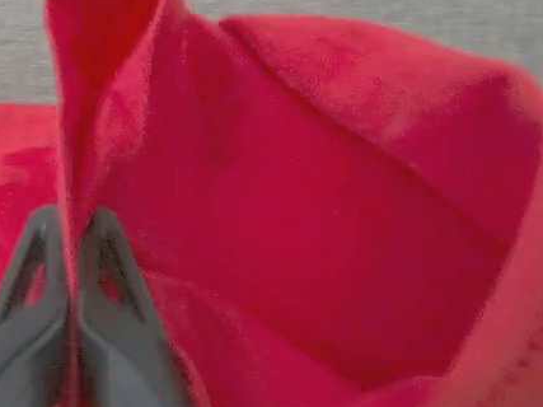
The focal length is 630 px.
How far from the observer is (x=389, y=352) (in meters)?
0.178

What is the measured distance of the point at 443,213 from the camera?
7.17 inches

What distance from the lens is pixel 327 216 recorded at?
0.586 ft

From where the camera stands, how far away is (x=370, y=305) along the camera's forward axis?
17.9 centimetres

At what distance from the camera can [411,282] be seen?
0.592 ft

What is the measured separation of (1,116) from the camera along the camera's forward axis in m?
0.180

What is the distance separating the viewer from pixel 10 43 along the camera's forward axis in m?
0.200

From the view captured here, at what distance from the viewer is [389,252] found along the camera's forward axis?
18.1 centimetres

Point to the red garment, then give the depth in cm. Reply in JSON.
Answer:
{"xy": [305, 197], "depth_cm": 17.4}
